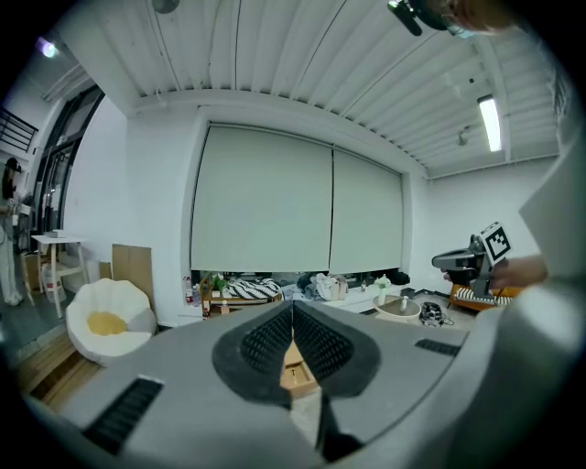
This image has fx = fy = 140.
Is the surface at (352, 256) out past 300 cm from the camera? nope
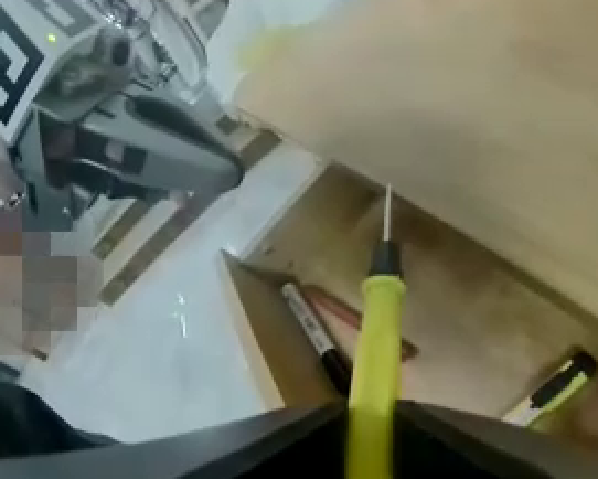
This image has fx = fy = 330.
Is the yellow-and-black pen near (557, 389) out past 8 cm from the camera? yep
